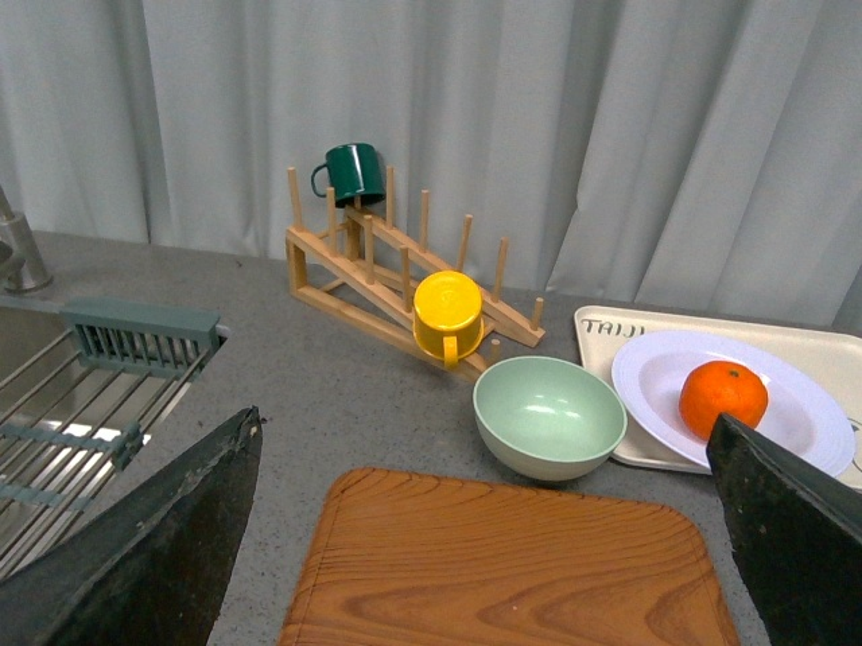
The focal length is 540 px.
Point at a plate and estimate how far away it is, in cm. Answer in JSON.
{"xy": [803, 420], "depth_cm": 55.7}
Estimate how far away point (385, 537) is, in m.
0.409
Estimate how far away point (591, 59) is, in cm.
62.3
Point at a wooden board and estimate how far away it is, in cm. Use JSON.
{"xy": [423, 559], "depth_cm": 39.6}
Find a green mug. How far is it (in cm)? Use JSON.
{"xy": [352, 164], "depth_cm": 69.4}
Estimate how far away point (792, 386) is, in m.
0.590
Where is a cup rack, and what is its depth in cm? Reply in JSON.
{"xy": [321, 245], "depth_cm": 66.2}
